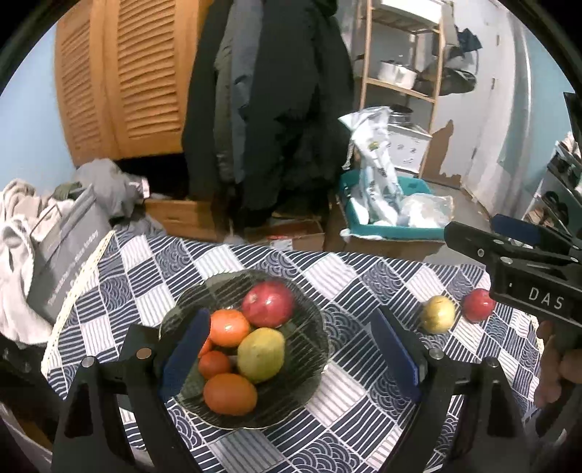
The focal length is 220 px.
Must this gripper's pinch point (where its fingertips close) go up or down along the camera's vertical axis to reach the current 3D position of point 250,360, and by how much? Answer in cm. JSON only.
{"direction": "down", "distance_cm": 10.6}

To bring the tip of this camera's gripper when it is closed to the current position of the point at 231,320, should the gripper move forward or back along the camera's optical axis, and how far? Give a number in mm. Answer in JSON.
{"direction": "forward", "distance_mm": 154}

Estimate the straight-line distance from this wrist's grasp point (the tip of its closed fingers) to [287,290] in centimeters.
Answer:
18.3

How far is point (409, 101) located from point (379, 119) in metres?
0.51

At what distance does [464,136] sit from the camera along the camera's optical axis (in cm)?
120.5

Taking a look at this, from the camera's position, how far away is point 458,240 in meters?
0.11

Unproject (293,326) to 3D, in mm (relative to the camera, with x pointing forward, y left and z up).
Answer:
(333, -7, -126)

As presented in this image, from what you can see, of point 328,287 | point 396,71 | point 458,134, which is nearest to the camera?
point 328,287

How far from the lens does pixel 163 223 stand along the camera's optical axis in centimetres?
84.6

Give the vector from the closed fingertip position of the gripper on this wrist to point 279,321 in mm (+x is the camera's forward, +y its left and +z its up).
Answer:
(165, 13, -70)

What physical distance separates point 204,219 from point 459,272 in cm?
84.1

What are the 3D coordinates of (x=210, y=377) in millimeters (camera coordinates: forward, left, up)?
(241, 103, -172)

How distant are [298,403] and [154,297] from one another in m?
0.30

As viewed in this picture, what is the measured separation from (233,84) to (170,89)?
24.4 centimetres

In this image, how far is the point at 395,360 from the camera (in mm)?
78

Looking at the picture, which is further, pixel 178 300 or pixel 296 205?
pixel 296 205

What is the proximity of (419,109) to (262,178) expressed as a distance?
0.90m

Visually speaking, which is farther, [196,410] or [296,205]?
[296,205]

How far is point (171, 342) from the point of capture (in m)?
0.07

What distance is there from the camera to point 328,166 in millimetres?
599

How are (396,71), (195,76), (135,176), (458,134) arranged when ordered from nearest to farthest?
(195,76)
(396,71)
(135,176)
(458,134)

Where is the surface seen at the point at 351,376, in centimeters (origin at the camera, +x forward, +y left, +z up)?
(25.7, -8.5, -17.7)

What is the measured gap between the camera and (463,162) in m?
1.36

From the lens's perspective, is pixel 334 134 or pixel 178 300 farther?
pixel 334 134

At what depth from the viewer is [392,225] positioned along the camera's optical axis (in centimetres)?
57.8

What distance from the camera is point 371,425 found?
0.21 metres

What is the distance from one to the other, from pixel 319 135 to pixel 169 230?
0.72m
